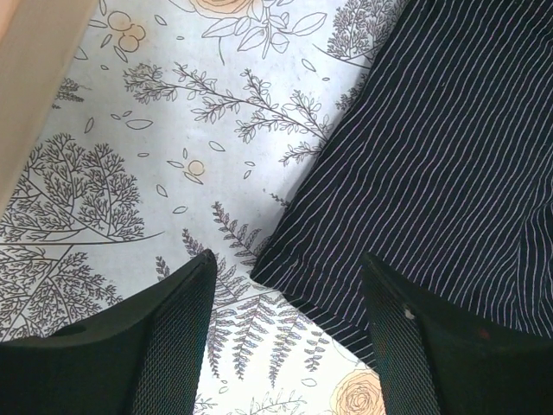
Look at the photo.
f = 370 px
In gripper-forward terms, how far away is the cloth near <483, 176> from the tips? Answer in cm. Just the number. 7.3
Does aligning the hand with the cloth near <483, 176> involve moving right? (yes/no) Yes
